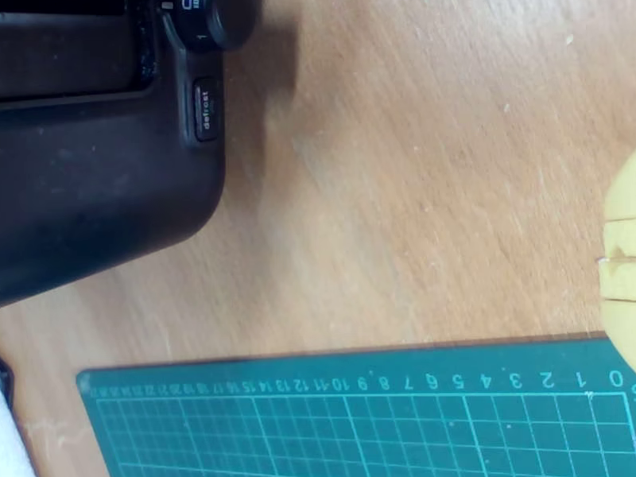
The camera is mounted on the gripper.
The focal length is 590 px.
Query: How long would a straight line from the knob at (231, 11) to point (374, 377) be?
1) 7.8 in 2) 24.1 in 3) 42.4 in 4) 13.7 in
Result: 1
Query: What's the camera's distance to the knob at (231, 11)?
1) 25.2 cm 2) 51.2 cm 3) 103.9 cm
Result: 1
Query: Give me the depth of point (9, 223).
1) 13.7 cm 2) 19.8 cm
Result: 2
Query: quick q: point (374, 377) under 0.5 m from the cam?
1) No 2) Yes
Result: 2
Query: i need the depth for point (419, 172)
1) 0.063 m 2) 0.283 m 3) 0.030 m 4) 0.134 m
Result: 2
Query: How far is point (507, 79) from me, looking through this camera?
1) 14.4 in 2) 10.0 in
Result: 2
